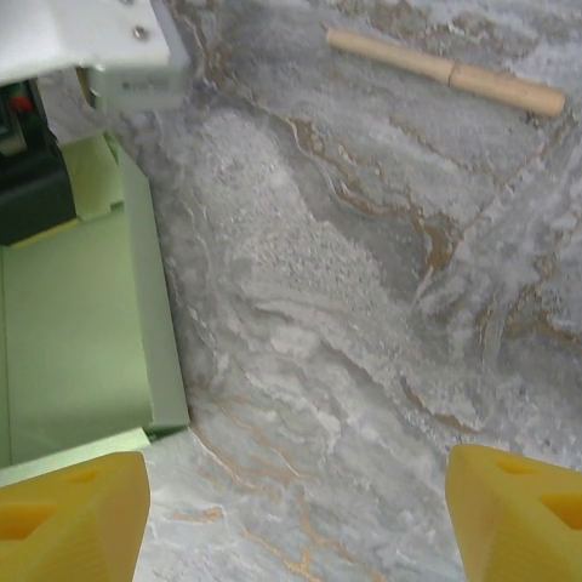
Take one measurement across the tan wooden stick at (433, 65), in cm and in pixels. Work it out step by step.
True size ≈ 13.8 cm
Endpoints: (327, 33), (565, 106)
Apparent size = √((565 - 327)² + (106 - 33)²) = 249 px
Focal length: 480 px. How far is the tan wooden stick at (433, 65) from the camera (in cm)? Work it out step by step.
Depth = focal length × true size / apparent size = 480 × 13.8 / 249 = 26.6 cm
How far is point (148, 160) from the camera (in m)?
0.288
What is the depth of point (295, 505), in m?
0.212
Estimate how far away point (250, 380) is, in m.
0.234
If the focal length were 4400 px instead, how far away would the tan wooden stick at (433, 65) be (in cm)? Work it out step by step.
Depth = focal length × true size / apparent size = 4400 × 13.8 / 249 = 243.9 cm
